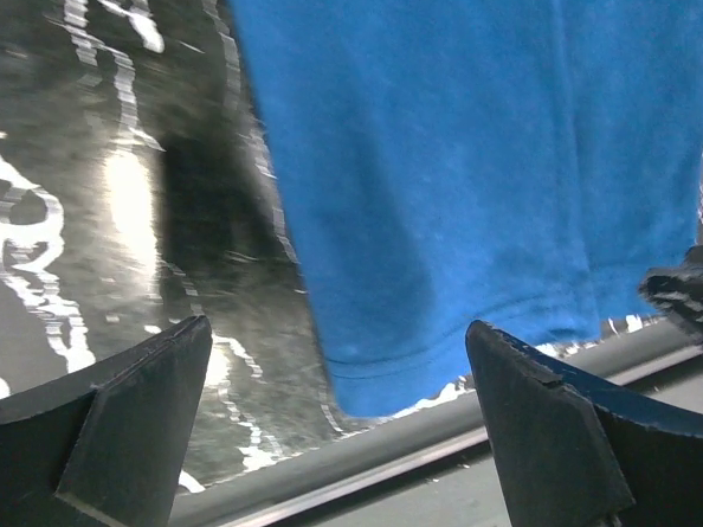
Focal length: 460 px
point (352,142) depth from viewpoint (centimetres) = 17
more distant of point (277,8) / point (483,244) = point (483,244)
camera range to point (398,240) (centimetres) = 17
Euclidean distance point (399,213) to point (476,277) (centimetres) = 4
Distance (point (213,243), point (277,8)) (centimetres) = 8
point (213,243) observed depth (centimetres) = 17
